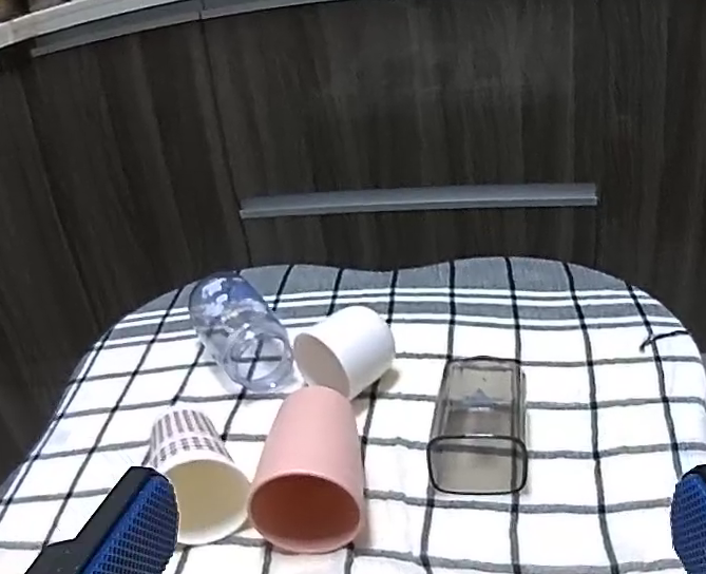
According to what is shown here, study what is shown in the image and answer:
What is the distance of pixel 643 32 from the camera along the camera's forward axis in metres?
0.800

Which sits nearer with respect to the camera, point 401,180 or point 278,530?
point 278,530

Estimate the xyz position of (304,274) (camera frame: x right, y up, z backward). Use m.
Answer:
(-0.054, 0.013, -0.725)

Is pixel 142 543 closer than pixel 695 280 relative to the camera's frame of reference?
Yes

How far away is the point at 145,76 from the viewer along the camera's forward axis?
97.8 centimetres

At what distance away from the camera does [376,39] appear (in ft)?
2.917

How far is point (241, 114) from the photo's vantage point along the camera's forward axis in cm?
98.7

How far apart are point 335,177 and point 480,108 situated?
254 mm

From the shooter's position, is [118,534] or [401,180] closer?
[118,534]

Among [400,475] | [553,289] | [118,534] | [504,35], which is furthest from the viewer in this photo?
[504,35]

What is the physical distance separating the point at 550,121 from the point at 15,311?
0.935 metres

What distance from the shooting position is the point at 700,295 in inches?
39.21

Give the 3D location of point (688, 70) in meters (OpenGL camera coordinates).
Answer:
(0.478, 0.318, -0.811)

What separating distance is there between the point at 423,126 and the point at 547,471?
63.6 centimetres

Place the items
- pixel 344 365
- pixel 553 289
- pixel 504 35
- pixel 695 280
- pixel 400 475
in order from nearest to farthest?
pixel 400 475 → pixel 344 365 → pixel 553 289 → pixel 504 35 → pixel 695 280

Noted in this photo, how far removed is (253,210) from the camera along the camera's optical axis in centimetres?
107.4

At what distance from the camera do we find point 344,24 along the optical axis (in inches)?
34.82

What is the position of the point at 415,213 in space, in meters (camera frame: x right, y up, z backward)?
(0.098, 0.116, -1.023)

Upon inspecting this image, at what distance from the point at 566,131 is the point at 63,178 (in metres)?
0.877

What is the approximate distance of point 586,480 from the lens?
16.46 inches

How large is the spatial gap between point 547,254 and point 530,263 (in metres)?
0.364

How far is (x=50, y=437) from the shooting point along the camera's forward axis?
1.753ft

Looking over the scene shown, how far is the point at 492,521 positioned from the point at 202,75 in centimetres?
81.1
